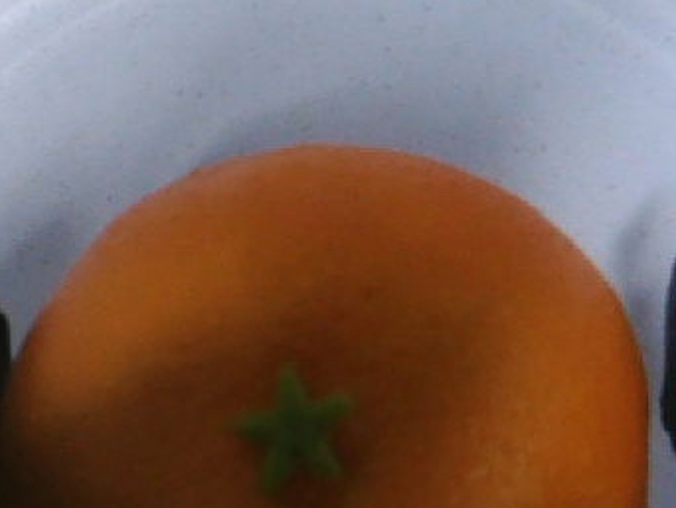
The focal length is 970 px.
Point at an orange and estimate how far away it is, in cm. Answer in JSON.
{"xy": [374, 291], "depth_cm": 8.8}
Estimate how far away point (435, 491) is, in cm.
8.0
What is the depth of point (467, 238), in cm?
9.3
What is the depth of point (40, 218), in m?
0.153
